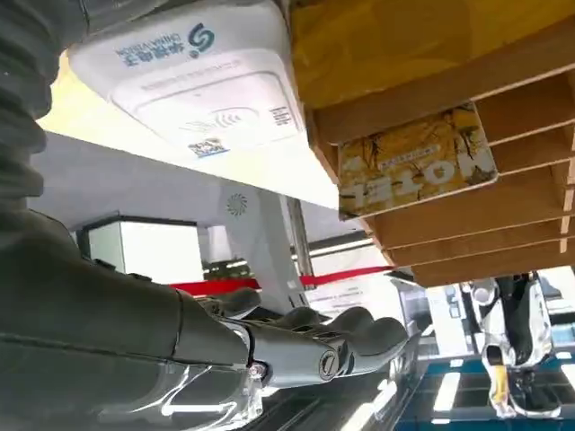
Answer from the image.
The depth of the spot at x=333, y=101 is 6.3 inches.
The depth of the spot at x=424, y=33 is 5.7 inches.
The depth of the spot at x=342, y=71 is 6.3 inches.
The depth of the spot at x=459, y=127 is 5.3 inches.
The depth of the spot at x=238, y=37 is 6.0 inches.
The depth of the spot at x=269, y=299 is 59.5 inches.
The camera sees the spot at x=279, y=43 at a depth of 6.4 inches.
